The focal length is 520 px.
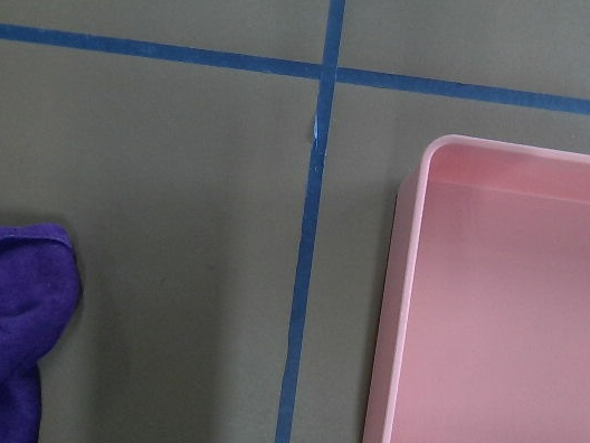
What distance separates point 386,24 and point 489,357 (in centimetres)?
23.5

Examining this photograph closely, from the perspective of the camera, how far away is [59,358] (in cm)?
35.1

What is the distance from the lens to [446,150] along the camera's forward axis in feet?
0.850

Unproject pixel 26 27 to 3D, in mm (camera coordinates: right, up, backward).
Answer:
(-179, 129, -352)

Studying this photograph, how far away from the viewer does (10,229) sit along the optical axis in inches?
13.03

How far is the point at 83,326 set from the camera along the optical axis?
13.84 inches

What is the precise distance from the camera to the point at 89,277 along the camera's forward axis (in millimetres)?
352

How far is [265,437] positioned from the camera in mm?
350

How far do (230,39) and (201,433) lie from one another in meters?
0.267

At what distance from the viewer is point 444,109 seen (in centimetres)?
34.9

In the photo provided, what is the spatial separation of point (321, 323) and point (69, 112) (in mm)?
220

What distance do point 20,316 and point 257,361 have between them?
151 millimetres

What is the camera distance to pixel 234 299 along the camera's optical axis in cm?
35.1

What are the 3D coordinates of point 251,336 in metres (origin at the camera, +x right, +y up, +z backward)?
(-0.029, -0.078, -0.351)

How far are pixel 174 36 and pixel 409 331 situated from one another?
25.3 cm

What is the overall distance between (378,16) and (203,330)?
0.796ft

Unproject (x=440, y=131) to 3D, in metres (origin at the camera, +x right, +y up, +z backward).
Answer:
(0.099, 0.061, -0.349)

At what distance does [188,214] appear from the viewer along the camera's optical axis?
35.1cm
